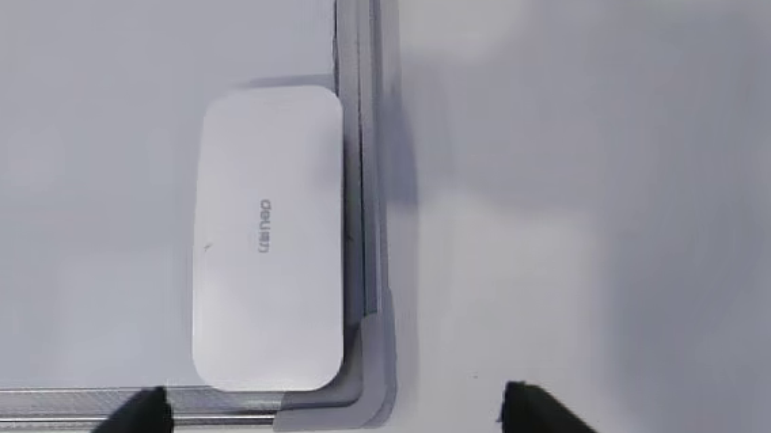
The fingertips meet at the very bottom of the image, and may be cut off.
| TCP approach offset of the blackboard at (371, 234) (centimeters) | 18.0 |
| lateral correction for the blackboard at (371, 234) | right |
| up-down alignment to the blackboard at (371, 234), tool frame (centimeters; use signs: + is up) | -2.8 |
